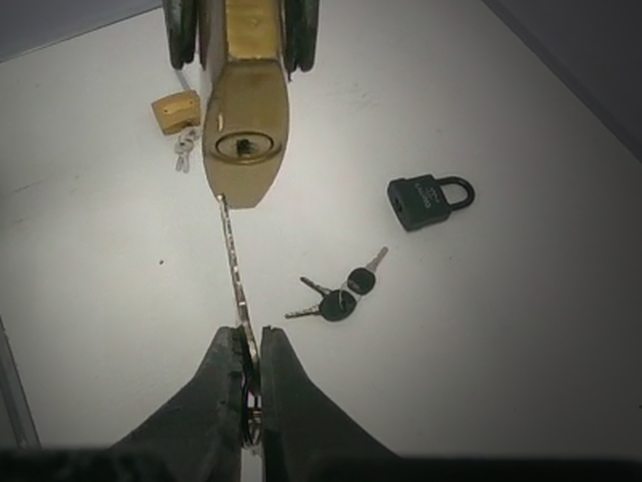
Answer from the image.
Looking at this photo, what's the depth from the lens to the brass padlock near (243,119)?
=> 118 mm.
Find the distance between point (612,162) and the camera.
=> 737 mm.
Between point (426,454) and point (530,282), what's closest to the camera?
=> Point (426,454).
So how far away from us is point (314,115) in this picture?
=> 748 mm.
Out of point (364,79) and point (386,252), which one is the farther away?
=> Point (364,79).
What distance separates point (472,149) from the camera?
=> 735 mm.
